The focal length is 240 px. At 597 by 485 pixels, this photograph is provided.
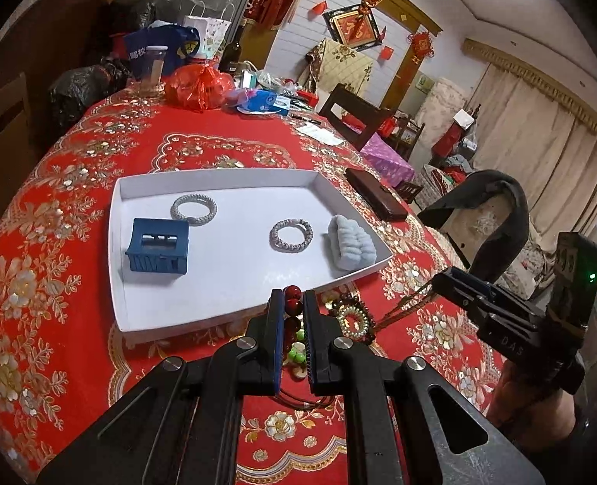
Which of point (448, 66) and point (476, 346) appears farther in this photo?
point (448, 66)

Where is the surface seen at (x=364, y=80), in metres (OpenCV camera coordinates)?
(0.883, -2.105, 2.513)

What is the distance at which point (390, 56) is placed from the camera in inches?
92.22

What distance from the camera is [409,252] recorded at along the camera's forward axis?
0.413 metres

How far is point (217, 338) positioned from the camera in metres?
0.195

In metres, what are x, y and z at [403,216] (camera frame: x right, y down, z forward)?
(0.229, -0.055, 0.484)

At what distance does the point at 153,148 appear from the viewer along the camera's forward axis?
35.8cm

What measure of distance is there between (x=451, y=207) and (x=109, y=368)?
1549mm

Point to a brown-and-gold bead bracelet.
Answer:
[353,317]

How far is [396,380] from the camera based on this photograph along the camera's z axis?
63mm

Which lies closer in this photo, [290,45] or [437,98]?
[290,45]

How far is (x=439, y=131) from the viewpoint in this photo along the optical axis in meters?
2.882

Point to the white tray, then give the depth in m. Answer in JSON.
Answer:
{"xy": [225, 282], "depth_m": 0.237}

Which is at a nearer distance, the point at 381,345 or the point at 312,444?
the point at 312,444

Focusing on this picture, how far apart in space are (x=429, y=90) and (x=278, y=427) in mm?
4326

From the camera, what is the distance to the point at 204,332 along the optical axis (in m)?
0.194

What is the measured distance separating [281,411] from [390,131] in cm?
357.2

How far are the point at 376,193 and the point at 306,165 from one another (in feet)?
0.530

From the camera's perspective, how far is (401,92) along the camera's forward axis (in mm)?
2856

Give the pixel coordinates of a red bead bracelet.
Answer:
[293,304]

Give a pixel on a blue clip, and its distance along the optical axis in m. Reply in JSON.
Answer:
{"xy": [157, 251], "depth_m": 0.196}

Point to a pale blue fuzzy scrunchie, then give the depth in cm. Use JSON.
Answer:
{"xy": [351, 244], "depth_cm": 30.1}
